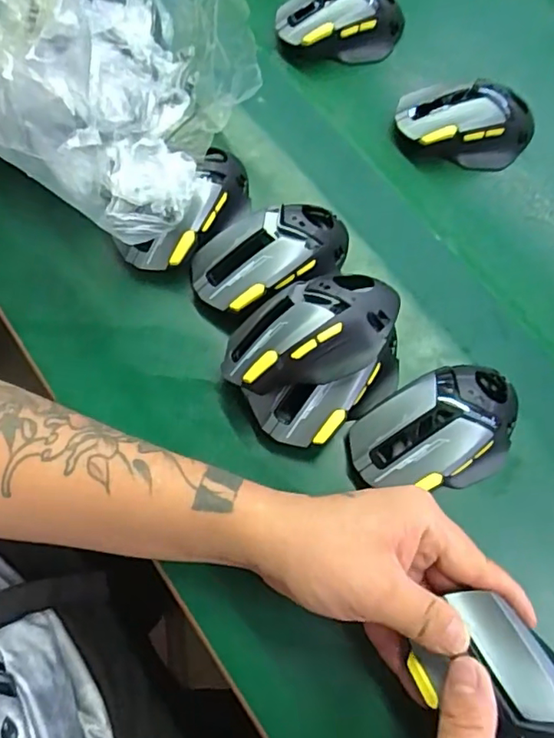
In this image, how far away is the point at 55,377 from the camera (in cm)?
38.7

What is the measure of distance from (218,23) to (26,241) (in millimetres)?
209

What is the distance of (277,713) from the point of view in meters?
0.33

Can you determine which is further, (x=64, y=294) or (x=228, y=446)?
(x=64, y=294)

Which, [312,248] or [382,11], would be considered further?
[382,11]

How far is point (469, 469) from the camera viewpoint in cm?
36.0

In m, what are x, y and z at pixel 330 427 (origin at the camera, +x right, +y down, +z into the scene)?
(0.033, 0.036, 0.351)

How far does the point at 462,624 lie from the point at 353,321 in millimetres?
174

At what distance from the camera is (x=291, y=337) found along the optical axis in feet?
1.10

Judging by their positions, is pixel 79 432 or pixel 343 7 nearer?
pixel 79 432

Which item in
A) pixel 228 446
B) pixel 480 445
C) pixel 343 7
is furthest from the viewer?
pixel 343 7

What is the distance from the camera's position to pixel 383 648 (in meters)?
0.31

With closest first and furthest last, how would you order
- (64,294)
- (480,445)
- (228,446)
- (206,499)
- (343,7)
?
(206,499) → (480,445) → (228,446) → (64,294) → (343,7)

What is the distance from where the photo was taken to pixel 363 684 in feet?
1.06

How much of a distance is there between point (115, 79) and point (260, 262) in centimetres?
16.0

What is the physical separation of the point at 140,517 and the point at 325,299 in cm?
16.5

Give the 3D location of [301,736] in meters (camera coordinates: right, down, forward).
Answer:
(0.014, 0.207, 0.320)

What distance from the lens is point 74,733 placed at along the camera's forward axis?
1.167ft

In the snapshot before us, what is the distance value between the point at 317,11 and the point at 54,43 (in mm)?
231

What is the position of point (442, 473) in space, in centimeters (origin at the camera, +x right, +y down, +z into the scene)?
(9.9, 6.2, 33.8)

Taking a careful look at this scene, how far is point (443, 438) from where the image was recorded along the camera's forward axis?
1.122 ft

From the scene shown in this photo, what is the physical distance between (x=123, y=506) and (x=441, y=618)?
0.574 ft

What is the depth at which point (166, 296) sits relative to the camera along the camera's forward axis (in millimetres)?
421
